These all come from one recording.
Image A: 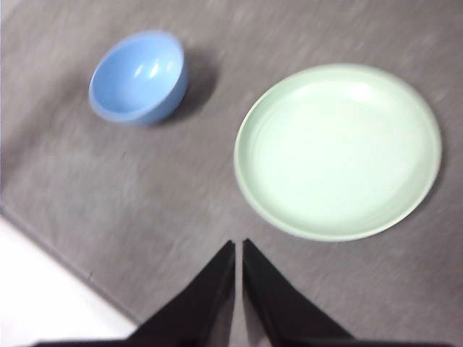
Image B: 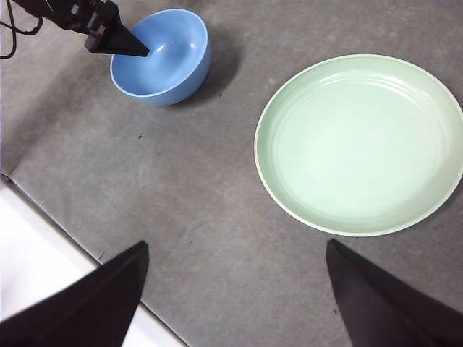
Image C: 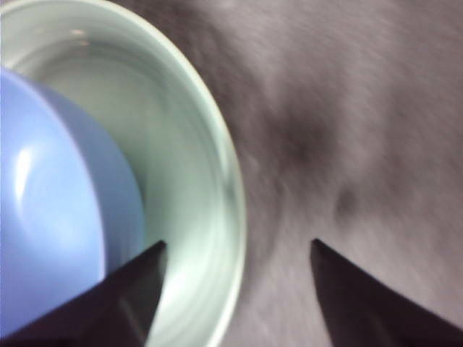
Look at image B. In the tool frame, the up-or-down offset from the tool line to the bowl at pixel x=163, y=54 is 60 mm up.
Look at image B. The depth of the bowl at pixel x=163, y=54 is 467 mm.
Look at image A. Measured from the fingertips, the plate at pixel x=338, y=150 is 260 mm away.
